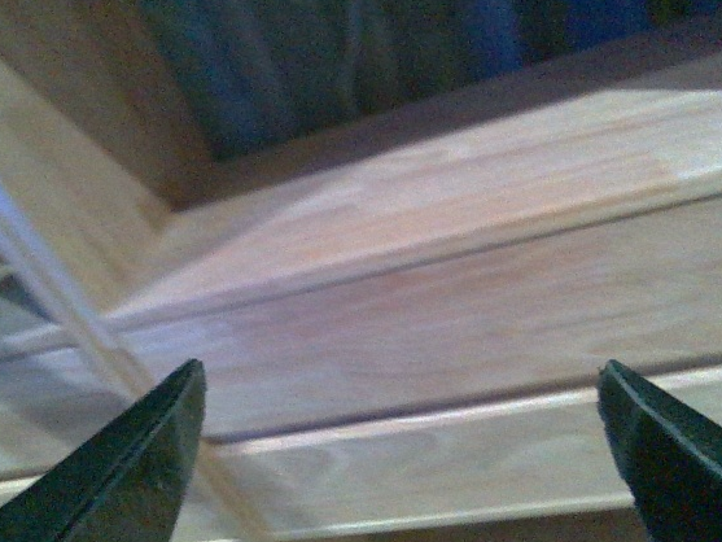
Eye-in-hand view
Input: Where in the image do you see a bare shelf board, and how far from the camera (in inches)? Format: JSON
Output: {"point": [460, 323], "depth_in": 14.6}
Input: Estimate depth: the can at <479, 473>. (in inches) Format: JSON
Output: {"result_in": null}
